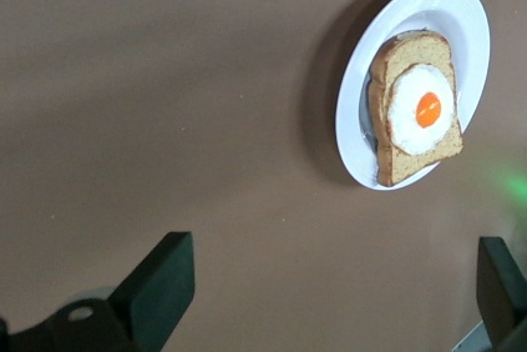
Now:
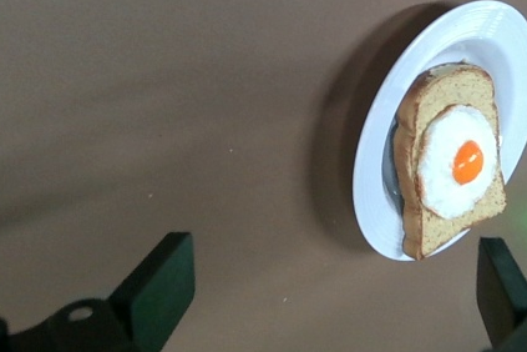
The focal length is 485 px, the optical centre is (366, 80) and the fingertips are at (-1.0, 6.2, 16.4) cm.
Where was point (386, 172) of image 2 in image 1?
[362, 117]
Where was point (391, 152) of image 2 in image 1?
[367, 102]
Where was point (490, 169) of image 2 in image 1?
[448, 116]
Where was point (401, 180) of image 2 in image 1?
[375, 124]
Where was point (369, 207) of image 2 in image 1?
[349, 145]
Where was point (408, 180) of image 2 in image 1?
[380, 123]
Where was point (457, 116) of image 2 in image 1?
[419, 72]
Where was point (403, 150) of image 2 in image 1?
[375, 99]
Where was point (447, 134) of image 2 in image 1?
[411, 86]
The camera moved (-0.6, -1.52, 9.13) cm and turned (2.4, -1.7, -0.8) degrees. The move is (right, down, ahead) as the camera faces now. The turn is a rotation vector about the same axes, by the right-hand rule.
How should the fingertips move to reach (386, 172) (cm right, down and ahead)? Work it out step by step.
Same point in image 1: (362, 117)
Lens distortion: small
With the camera's turn undone = (362, 117) rotated by (-2.4, 1.7, 0.8) degrees = (376, 138)
Parallax in y = 138 - 172 = -34 px
Pixels from centre = 138 - 80 = 58 px
Depth = (focal length * move down - pixels from centre * move ahead) / parallax = (485 * (-1.52) - 58 * 9.13) / (-34) = (-737.2 - 529.54) / (-34) = -1266.74 / (-34) = 37.3 cm
Right of the camera = (x - centre x) * depth / focal length = (386 - 366) * 37.3 / 485 = 1.5 cm
Down from the camera = (y - centre y) * depth / focal length = (172 - 80) * 37.3 / 485 = 7.1 cm
From the fingertips = (right, down, depth) - fingertips = (1.5, 7.1, 37.3) - (-1.0, 6.2, 16.4) = (2.5, 0.9, 20.9) cm
Between the fingers? no
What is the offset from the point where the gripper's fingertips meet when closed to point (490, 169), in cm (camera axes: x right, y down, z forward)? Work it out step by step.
Same point in image 1: (448, 116)
Lens distortion: small
With the camera's turn undone = (448, 116) rotated by (-2.4, 1.7, 0.8) degrees = (463, 138)
Parallax in y = 138 - 169 = -31 px
Pixels from centre = 138 - 80 = 58 px
Depth = (focal length * move down - pixels from centre * move ahead) / parallax = (485 * (-1.52) - 58 * 9.13) / (-31) = (-737.2 - 529.54) / (-31) = -1266.74 / (-31) = 40.9 cm
Right of the camera = (x - centre x) * depth / focal length = (490 - 366) * 40.9 / 485 = 10.5 cm
Down from the camera = (y - centre y) * depth / focal length = (169 - 80) * 40.9 / 485 = 7.5 cm
From the fingertips = (right, down, depth) - fingertips = (10.5, 7.5, 40.9) - (-1.0, 6.2, 16.4) = (11.5, 1.3, 24.5) cm
Between the fingers? no
